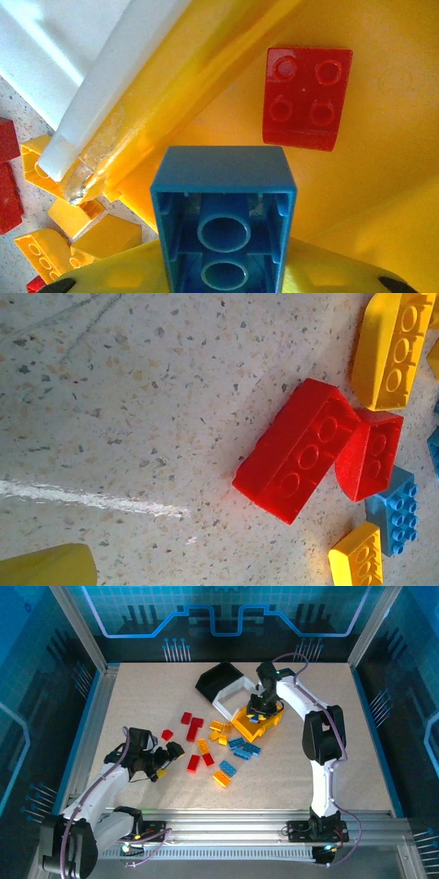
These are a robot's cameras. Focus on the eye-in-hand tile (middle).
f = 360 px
> The small yellow brick at (357, 565) is to the right of the end effector, true?
A. No B. Yes
B.
> So how far away from us is the small yellow brick at (357, 565) in this picture?
A. 55 mm B. 114 mm C. 26 mm D. 237 mm
D.
